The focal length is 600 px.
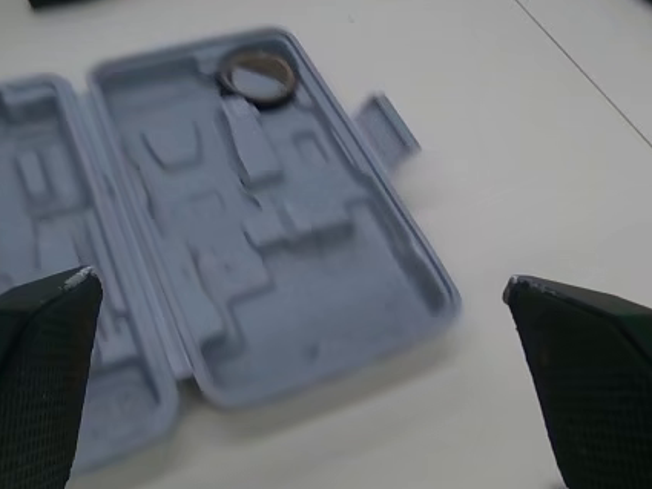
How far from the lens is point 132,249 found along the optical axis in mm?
254

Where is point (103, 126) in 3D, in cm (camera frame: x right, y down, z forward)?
(-11.0, -5.8, 28.8)

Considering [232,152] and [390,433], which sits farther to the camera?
[232,152]

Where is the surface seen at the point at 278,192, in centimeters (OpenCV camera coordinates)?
(-2.4, -2.5, 29.6)

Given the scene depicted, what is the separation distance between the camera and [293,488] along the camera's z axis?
23.0 centimetres

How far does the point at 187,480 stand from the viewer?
0.733 feet

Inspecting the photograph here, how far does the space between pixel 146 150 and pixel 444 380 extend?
0.179 m

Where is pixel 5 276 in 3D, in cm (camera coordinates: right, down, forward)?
(-13.6, 1.4, 24.2)

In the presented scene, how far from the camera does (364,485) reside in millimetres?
237

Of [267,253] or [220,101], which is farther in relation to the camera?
[220,101]

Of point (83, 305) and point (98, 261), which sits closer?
point (83, 305)

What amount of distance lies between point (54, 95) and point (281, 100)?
0.382ft

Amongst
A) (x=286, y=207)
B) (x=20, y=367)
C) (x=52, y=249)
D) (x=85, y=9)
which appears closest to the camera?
(x=20, y=367)

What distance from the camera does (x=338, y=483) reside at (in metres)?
0.235

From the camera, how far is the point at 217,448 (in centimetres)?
23.1

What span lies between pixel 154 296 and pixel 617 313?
7.73 inches

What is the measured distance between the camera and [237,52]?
0.332 meters

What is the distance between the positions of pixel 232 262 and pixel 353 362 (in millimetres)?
72

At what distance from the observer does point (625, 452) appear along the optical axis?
0.249 ft

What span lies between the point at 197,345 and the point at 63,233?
0.079m

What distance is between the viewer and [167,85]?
323 millimetres

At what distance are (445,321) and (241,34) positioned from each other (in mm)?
191

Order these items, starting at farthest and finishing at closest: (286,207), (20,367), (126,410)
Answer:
(286,207)
(126,410)
(20,367)
